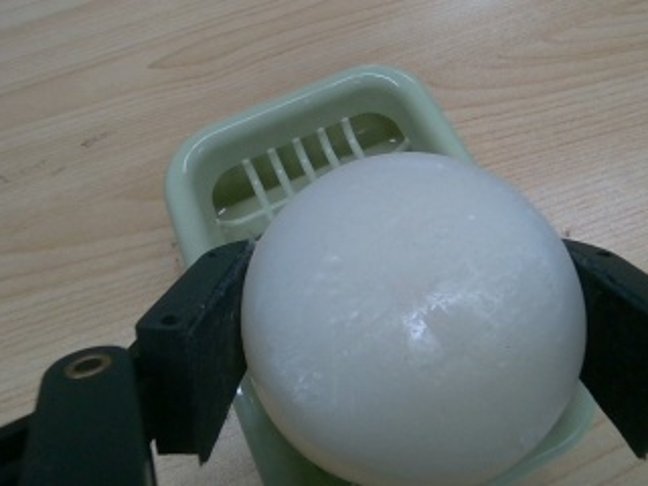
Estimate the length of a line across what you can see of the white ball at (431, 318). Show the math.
Physical size ≈ 6.0 cm
Endpoints: (244, 318), (584, 318)
Size in pixels = 584 − 244 = 340 px
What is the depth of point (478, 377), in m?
0.07
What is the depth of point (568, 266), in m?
0.08
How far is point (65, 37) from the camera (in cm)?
18.9
